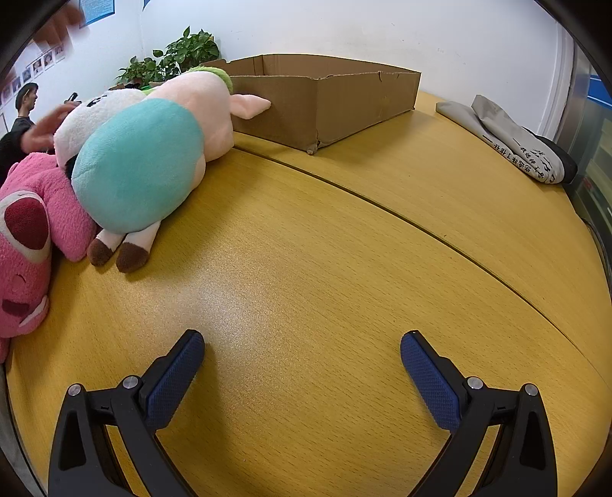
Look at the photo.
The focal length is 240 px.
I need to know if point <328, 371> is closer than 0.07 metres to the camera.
no
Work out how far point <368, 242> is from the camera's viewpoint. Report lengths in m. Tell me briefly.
Relative to the camera, point <368, 242> sits at a depth of 0.160 metres.
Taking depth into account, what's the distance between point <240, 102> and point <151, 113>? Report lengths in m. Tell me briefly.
The distance from point <240, 102> to point <151, 113> is 0.101 metres.
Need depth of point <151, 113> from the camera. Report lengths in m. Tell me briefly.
Along the camera's viewing axis, point <151, 113> is 0.116 metres out.
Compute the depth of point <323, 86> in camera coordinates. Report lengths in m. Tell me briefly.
From the viewpoint of this photo, point <323, 86> is 0.173 metres away.
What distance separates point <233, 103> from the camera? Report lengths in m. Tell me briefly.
Point <233, 103> lies at roughly 0.188 metres from the camera.
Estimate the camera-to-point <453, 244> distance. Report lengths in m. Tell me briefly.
The camera sees point <453, 244> at a depth of 0.160 metres.
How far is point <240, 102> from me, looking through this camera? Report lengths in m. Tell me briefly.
Point <240, 102> is at a depth of 0.188 metres.
